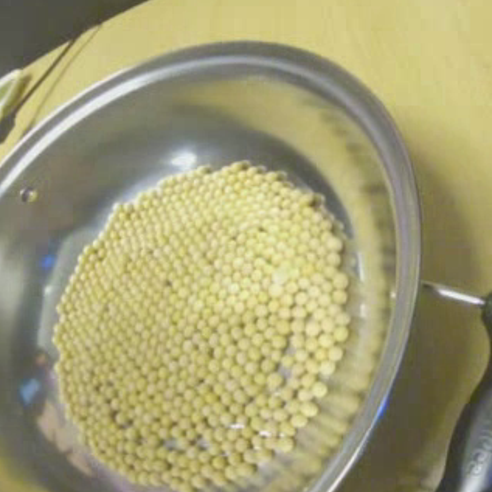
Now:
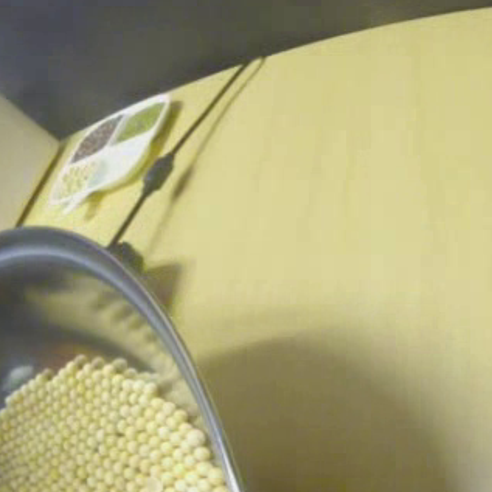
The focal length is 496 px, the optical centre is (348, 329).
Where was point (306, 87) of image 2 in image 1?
[127, 41]
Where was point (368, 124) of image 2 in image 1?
hidden
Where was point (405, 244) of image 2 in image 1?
hidden
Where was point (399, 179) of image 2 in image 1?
hidden
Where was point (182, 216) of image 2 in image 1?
hidden
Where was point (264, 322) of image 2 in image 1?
hidden
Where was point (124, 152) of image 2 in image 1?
out of view
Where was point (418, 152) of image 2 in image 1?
hidden
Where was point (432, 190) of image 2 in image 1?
hidden
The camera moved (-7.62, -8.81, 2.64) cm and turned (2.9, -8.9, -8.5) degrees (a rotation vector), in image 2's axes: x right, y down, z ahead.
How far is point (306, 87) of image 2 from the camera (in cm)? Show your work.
In image 1: (127, 41)
Lens distortion: too large to triangulate
Depth by eye ≈ 42.8 cm
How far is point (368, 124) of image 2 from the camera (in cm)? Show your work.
In image 1: hidden, so can't triangulate
Depth by eye ≈ 36.7 cm
